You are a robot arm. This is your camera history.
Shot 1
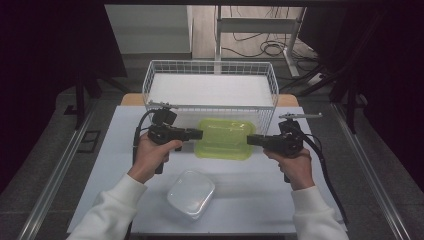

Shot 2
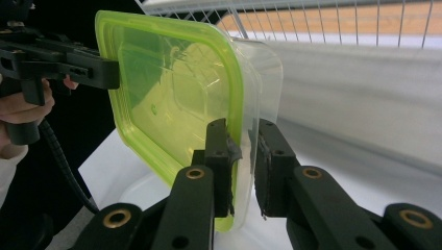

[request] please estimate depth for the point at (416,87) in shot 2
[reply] 26.4 cm
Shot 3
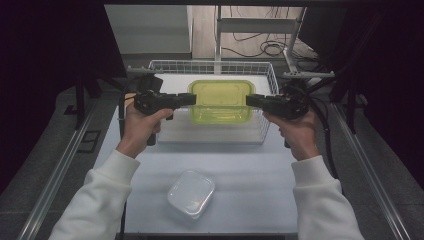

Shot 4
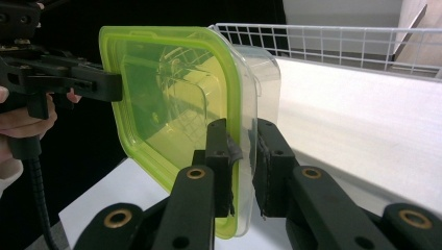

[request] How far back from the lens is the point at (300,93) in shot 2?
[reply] 34.2 cm
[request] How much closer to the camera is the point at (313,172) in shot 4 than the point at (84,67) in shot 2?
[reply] 11.0 cm
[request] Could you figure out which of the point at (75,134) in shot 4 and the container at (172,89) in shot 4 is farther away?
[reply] The point at (75,134) in shot 4
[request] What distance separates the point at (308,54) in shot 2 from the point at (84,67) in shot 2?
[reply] 33.1 cm
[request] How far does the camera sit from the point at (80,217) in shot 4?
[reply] 51.3 cm
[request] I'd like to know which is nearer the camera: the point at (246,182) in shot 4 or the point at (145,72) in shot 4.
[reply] The point at (246,182) in shot 4
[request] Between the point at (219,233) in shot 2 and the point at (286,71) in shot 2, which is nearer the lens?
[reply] The point at (219,233) in shot 2
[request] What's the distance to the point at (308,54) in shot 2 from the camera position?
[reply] 37.9 cm
